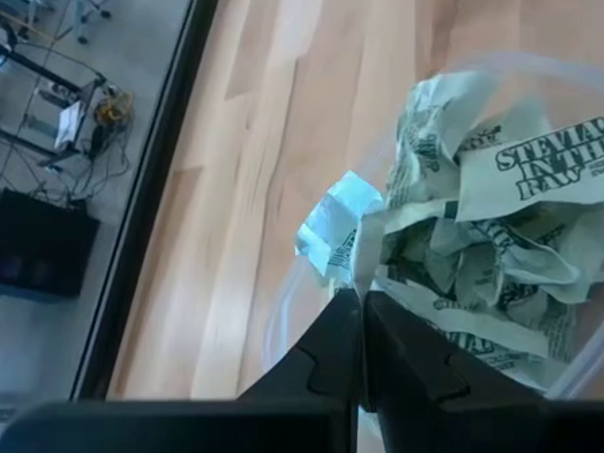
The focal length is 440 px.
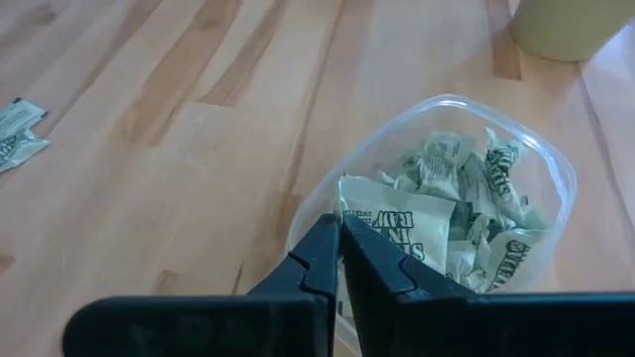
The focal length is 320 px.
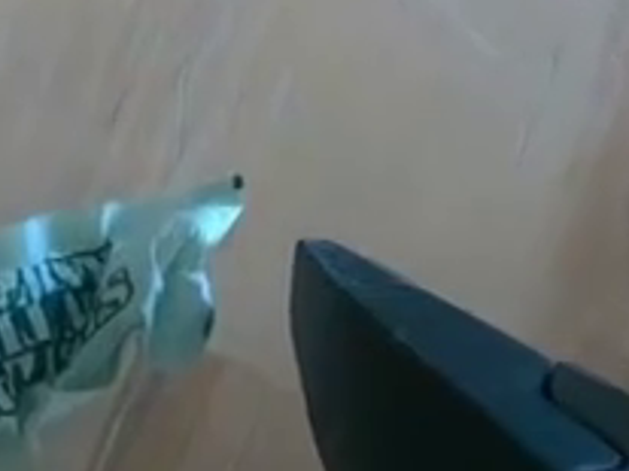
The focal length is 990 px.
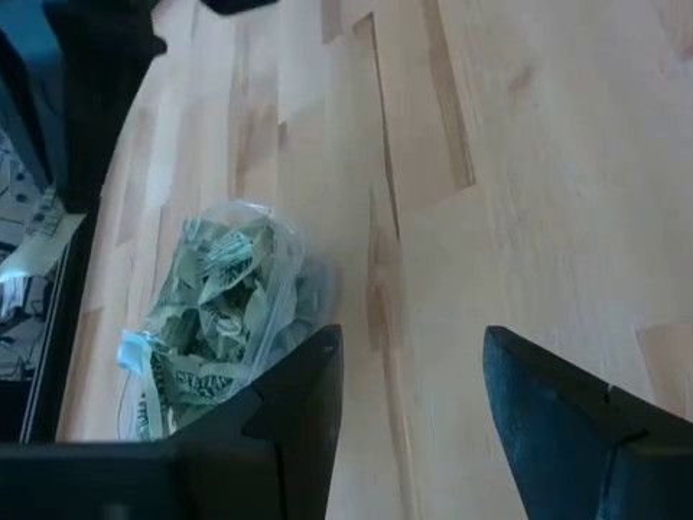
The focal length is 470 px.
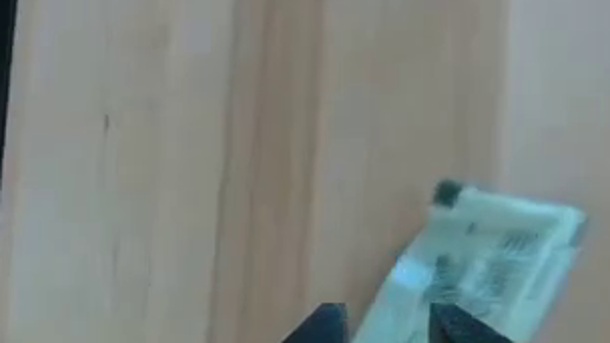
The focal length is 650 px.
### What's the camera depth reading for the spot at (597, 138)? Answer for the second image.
about 0.23m

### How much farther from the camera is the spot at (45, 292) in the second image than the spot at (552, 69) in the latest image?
0.03m

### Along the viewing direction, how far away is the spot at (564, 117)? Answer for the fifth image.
about 0.14m

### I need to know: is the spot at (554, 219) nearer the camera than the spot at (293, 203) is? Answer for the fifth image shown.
yes

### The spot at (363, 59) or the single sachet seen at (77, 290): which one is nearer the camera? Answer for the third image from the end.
the single sachet seen at (77, 290)

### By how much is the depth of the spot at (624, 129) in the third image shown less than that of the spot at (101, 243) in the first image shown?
2.16m

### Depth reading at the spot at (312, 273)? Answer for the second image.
about 0.07m

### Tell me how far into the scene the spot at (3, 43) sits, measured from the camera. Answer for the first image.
about 3.38m

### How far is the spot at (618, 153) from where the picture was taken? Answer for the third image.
about 0.15m

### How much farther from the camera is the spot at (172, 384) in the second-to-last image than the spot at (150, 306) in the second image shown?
0.19m

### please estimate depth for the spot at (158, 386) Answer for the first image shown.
about 0.28m

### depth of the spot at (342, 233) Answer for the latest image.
about 0.16m

